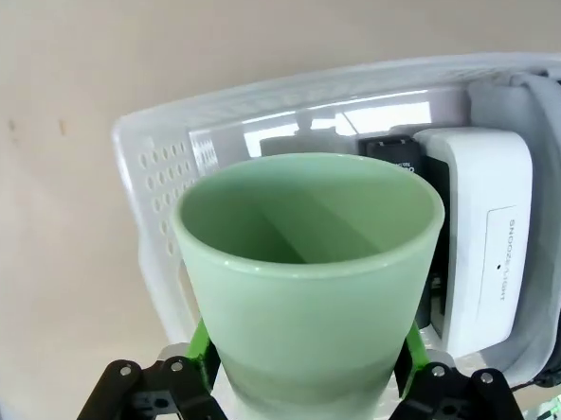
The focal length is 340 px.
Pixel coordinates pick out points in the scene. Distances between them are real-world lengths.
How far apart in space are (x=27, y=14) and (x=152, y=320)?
28.7 centimetres

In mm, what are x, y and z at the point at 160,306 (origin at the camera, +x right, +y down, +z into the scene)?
(-65, 52, 173)

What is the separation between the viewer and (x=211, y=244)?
0.12 m

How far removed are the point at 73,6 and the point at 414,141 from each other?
10.44 inches

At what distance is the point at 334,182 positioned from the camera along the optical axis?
0.14 meters

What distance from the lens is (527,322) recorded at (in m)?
0.16

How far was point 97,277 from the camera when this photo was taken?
0.846 feet

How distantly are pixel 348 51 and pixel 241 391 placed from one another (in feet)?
0.65

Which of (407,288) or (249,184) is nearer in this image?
(407,288)

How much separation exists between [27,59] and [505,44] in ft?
1.21

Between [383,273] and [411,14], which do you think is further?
[411,14]

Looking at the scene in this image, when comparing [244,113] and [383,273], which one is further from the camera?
[244,113]

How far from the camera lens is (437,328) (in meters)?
0.19

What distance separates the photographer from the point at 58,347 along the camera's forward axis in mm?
288

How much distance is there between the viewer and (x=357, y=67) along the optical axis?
0.660 feet

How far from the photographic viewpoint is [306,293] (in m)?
0.08

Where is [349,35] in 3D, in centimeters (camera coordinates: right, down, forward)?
(4.3, -11.1, 19.5)
